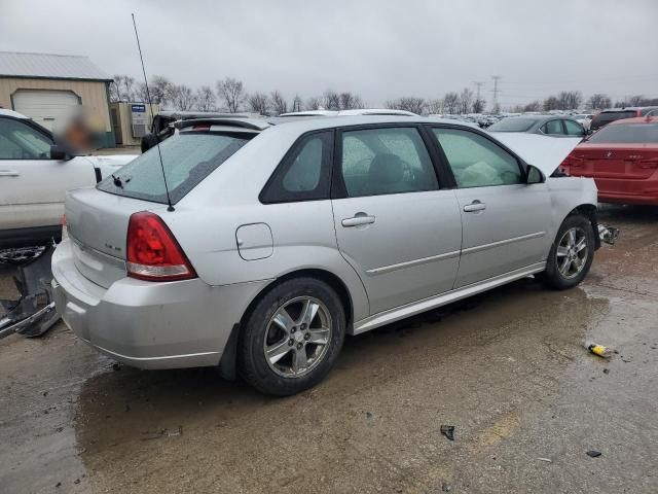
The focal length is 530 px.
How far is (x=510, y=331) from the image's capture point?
160 inches

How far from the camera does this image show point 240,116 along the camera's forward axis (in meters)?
3.58

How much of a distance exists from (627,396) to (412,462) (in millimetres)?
1458

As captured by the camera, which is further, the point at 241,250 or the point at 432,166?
the point at 432,166

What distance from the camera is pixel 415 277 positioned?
11.9 feet

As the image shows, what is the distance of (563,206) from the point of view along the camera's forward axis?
4684 millimetres

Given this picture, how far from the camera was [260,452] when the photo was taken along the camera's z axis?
2666 millimetres

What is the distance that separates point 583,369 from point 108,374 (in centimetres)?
311

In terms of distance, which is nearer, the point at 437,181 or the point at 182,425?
the point at 182,425

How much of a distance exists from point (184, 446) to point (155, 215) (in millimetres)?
1181

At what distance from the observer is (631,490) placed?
2348 millimetres

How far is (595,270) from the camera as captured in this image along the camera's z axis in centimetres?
571

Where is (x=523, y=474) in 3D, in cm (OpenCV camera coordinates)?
(90, 105, 246)

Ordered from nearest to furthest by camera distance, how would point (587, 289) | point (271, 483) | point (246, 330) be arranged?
1. point (271, 483)
2. point (246, 330)
3. point (587, 289)

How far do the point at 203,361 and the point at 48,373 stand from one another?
1.44 m

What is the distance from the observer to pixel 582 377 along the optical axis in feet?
11.0

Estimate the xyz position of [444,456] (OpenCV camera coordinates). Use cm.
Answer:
(56, 102, 259)

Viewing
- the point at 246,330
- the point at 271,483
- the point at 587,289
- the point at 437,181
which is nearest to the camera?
the point at 271,483

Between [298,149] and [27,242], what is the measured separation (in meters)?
3.95

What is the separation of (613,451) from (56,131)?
5.32 m

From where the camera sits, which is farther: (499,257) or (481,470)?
(499,257)

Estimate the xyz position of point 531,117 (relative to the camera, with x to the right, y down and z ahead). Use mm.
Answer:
(5244, -3349, 13867)

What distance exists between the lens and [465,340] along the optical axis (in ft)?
12.9
